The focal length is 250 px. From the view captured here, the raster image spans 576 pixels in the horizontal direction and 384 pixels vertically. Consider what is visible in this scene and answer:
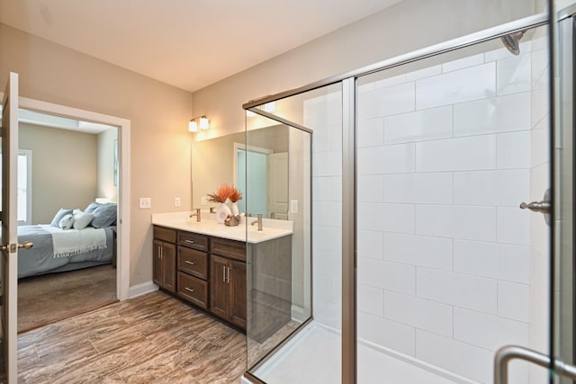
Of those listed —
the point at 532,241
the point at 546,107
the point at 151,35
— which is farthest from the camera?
the point at 151,35

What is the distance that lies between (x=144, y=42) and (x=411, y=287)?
296cm

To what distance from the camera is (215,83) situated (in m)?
3.08

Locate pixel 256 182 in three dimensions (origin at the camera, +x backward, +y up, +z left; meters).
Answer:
(-2.15, 0.08, 0.27)

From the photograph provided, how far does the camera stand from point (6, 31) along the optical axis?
203cm

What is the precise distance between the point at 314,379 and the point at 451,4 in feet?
8.29

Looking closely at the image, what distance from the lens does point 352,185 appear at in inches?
46.8

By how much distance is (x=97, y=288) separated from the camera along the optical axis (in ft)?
10.2

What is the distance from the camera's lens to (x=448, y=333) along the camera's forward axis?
60.5 inches

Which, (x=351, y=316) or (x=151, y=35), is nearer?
(x=351, y=316)

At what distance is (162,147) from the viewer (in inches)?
121

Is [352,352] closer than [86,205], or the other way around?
[352,352]

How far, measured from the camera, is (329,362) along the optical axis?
5.42 feet

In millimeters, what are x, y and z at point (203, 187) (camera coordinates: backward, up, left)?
(-3229, 58, 1085)

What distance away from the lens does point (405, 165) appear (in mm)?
1679

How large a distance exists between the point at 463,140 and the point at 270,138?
138 centimetres

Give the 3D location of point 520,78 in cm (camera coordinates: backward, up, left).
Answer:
(-132, 60, -123)

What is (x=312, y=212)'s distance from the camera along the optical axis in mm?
2125

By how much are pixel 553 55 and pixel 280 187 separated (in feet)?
5.95

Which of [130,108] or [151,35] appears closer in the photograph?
[151,35]

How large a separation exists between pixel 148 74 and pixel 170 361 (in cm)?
286

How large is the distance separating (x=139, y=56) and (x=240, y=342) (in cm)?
282

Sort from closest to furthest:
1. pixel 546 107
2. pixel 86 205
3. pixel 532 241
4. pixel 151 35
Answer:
pixel 546 107, pixel 532 241, pixel 151 35, pixel 86 205
